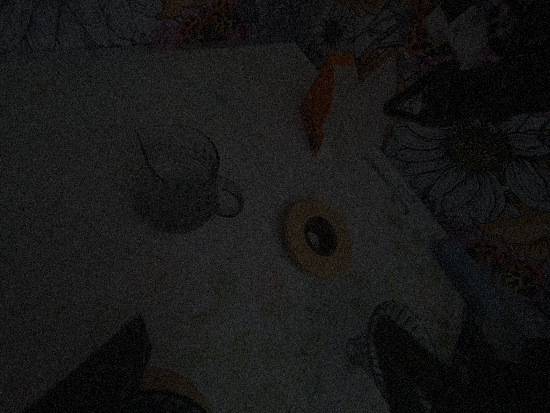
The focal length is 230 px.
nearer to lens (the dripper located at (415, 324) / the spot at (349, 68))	The dripper located at (415, 324)
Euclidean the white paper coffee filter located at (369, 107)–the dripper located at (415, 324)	31.1cm
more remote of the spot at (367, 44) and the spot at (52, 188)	The spot at (367, 44)
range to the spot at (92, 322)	22.9cm
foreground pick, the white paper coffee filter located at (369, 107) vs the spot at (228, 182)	The spot at (228, 182)
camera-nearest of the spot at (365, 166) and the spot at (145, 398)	The spot at (145, 398)
